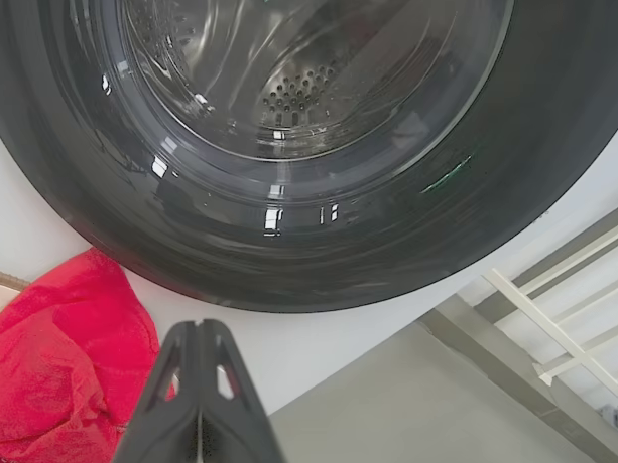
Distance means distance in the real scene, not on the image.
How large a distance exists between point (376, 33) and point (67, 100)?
0.242m

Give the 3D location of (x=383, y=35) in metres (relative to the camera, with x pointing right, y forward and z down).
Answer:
(0.054, 0.397, -0.147)

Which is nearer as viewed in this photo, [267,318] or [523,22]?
[523,22]

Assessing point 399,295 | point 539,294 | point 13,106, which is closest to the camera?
point 13,106

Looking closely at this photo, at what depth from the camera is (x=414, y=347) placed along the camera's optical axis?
1.342 metres

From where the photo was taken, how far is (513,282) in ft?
5.743

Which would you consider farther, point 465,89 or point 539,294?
point 539,294

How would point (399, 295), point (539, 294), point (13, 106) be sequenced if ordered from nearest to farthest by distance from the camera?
1. point (13, 106)
2. point (399, 295)
3. point (539, 294)

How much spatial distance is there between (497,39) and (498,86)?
3.1 centimetres

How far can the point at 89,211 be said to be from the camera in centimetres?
39.6

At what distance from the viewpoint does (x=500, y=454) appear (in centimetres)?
128.7

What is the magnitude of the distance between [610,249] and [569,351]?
14.15 inches

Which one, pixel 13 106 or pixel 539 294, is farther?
pixel 539 294

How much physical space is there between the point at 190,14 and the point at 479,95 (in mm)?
228

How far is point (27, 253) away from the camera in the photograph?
45.1 centimetres

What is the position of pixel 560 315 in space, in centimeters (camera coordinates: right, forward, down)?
(80.2, 178.4, 28.0)

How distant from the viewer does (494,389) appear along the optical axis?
1564 mm

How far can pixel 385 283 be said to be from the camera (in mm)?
454

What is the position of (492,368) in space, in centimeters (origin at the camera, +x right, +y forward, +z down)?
(54.5, 161.7, 42.2)

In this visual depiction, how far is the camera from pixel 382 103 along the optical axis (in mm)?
425

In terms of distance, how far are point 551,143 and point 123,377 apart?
0.381 m

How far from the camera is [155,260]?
42.4 centimetres

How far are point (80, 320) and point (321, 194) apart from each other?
0.813ft
